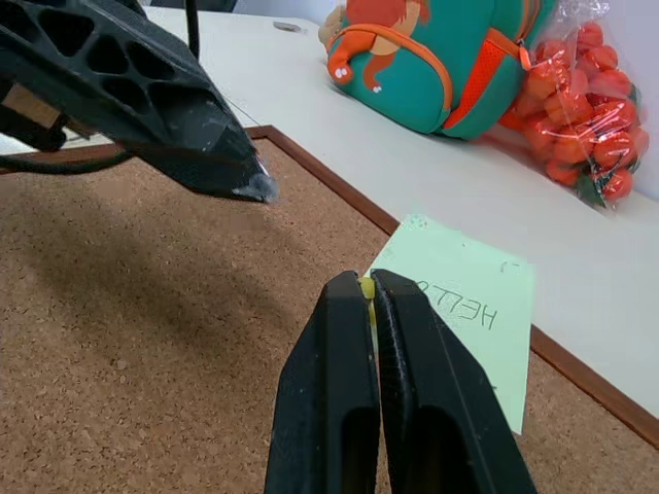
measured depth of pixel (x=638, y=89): 470mm
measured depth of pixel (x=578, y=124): 431mm
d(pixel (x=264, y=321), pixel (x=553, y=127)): 407mm
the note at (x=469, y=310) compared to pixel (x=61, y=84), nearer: pixel (x=61, y=84)
